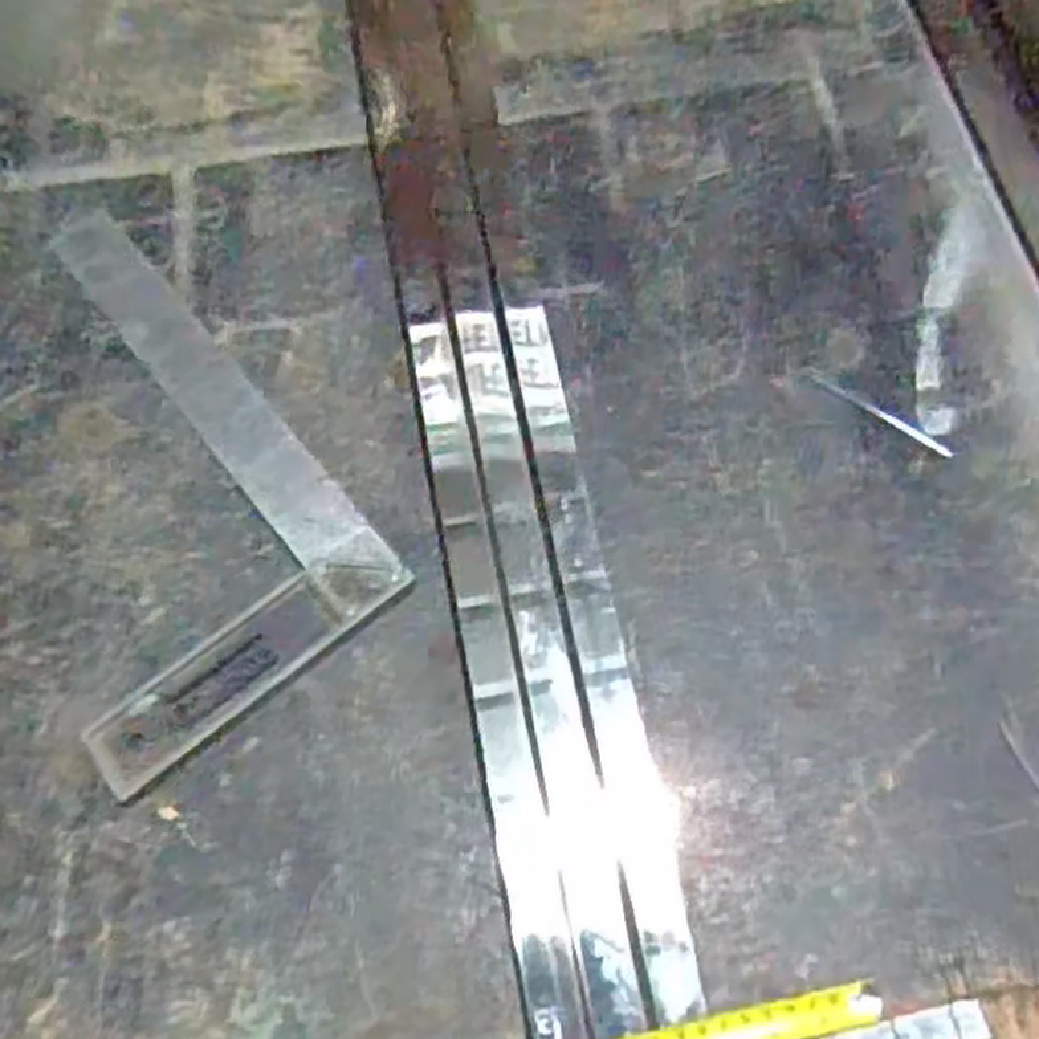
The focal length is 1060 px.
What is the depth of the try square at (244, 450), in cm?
61.4
